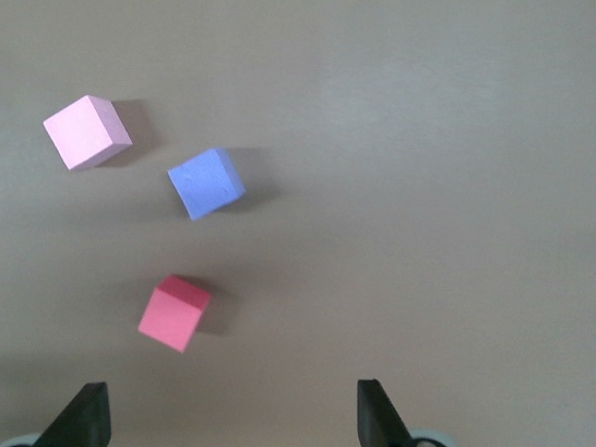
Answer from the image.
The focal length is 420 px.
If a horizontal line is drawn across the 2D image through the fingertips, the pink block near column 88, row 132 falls above it.
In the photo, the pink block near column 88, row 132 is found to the left of the gripper.
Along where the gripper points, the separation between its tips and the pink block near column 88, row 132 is 0.323m.
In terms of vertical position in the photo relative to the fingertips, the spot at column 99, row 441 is further down.
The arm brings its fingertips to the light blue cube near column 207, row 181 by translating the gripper 0.045m to the left, 0.079m up and 0.306m forward.
